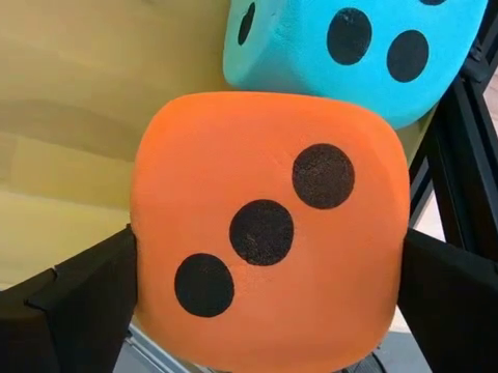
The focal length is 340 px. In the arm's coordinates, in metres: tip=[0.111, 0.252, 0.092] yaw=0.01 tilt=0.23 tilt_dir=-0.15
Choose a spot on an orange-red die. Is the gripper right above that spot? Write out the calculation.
Orange-red die: pixel (269, 205)
Going straight down, the gripper lands at: (272, 241)
Offset right in the image ≈ -0.005 m
Offset up in the image ≈ 0.018 m
Image right, in the arm's axes = (cos(yaw), sin(yaw)) = (cos(0.01), sin(0.01)) = (1.000, 0.010)
Image up, in the arm's axes = (-sin(yaw), cos(yaw)) = (-0.010, 1.000)
Move = offset right × image right + offset up × image up = -0.005 × (1.000, 0.010) + 0.018 × (-0.010, 1.000) = (-0.005, 0.018) m
Target = tip + move = (0.111, 0.252) + (-0.005, 0.018) = (0.106, 0.270) m
Length of the move = √((-0.005)² + 0.018²) = 0.019 m
Lined up (within 0.02 m)? 0.019 < 0.02, so yes
